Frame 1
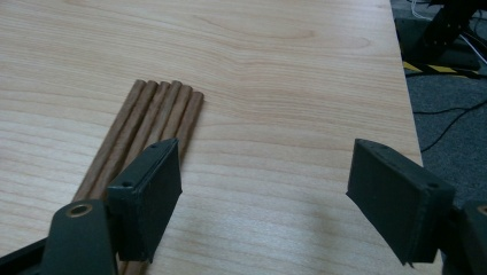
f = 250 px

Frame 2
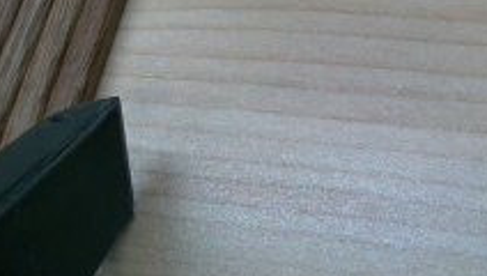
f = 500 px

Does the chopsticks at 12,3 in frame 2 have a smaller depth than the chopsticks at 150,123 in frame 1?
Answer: yes
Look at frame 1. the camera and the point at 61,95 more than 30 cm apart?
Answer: no
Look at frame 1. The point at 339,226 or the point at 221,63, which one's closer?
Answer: the point at 339,226
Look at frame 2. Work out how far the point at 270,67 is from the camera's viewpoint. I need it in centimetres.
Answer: 11 cm
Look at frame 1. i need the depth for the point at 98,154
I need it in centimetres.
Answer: 13 cm
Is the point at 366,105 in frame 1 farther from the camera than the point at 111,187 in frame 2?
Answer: yes
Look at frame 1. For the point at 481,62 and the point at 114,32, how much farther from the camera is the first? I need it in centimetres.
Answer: 83 cm
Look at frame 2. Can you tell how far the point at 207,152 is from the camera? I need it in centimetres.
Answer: 11 cm
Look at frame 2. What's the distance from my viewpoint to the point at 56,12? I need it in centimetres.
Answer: 12 cm
